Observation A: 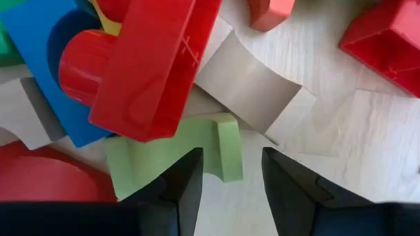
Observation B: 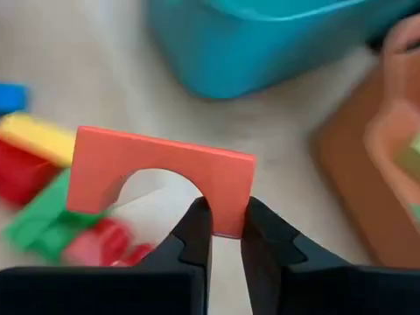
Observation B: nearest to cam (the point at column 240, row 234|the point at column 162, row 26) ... the point at column 240, row 234
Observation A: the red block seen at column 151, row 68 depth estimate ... 6.3cm
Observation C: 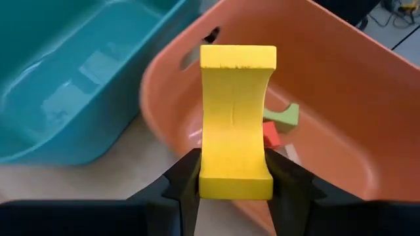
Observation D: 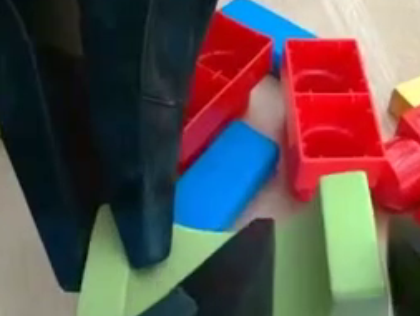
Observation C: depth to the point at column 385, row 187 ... 24.7cm
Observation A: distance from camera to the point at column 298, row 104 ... 10.5cm
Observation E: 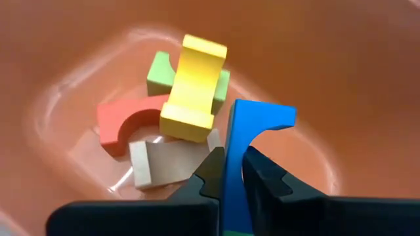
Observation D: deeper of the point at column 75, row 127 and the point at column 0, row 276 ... the point at column 0, row 276
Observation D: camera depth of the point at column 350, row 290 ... 9.8cm
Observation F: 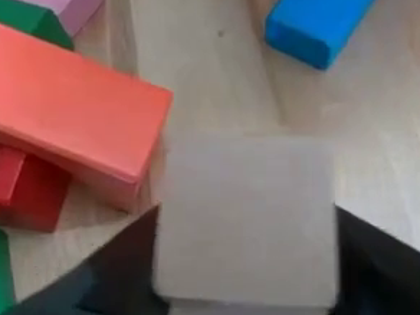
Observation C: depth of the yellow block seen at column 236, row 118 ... 9.9cm
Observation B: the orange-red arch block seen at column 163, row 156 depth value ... 9.4cm
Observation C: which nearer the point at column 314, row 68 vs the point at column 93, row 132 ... the point at column 93, row 132
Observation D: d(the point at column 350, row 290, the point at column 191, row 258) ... 3.9cm
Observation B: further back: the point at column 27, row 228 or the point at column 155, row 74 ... the point at column 155, row 74
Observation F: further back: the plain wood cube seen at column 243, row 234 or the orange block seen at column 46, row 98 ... the orange block
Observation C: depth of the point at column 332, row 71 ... 22.7cm
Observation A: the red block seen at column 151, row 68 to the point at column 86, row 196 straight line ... 9.1cm
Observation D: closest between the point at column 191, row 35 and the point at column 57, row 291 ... the point at column 191, row 35
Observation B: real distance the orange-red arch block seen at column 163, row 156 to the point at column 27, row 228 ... 13.8cm
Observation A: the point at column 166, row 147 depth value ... 11.5cm
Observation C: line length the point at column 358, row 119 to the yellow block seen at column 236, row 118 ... 21.9cm
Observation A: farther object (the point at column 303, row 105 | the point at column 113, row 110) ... the point at column 303, row 105
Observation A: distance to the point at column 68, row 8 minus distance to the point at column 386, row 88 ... -4.8cm
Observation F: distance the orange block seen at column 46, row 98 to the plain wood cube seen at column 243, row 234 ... 7.1cm
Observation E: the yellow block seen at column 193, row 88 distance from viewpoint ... 13.7cm
